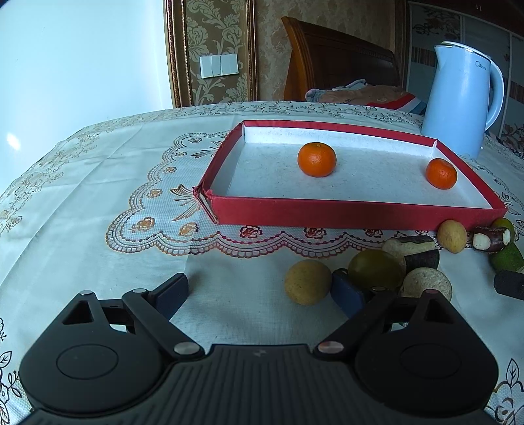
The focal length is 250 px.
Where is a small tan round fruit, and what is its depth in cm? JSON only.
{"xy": [308, 279], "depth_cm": 13.8}
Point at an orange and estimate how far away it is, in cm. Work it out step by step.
Location: (317, 158)
Endpoints: (297, 159), (336, 159)
Apparent span = 336 - 297 = 39 px
Real span ≈ 4.2 cm
Depth = focal length × real span / apparent span = 250 × 4.2 / 39 = 26.9 cm
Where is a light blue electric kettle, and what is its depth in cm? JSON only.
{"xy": [457, 118], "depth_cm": 33.2}
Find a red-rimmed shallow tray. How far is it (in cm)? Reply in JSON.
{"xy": [253, 182], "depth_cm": 26.1}
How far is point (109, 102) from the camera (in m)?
0.667
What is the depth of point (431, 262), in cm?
13.3
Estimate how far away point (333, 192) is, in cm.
24.5
